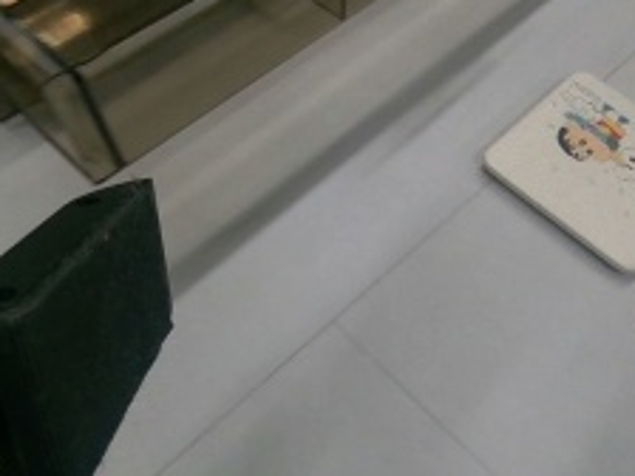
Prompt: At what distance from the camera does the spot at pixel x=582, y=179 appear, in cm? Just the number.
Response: 18.2

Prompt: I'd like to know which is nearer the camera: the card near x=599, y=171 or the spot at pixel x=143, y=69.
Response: spot at pixel x=143, y=69

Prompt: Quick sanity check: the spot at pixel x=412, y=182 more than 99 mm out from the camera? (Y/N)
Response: Y

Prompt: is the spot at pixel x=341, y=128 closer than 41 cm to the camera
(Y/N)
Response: Y

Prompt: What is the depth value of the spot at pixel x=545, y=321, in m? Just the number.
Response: 0.165

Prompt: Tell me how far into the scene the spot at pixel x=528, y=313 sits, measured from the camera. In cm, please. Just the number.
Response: 16.7

